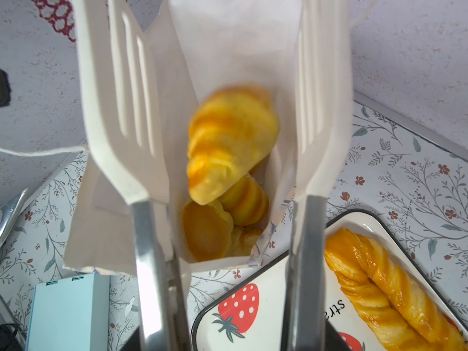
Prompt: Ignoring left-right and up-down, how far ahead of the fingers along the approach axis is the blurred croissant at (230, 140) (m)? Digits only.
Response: 0.080

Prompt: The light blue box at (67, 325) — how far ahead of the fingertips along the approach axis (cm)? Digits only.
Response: 13.5

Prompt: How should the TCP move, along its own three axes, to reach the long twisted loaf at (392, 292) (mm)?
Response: 227 right, 178 down and 138 forward

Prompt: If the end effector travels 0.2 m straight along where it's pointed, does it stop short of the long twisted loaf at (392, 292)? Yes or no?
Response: No.

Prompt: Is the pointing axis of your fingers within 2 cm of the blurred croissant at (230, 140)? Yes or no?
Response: No.

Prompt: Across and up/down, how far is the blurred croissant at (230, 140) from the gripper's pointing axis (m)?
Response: 0.002 left and 0.047 up

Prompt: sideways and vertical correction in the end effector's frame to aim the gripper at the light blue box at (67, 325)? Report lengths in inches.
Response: 10.0 left and 9.4 down

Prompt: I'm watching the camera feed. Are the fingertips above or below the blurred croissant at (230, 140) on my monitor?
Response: Below.

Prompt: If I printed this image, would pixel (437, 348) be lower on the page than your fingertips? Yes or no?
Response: Yes.

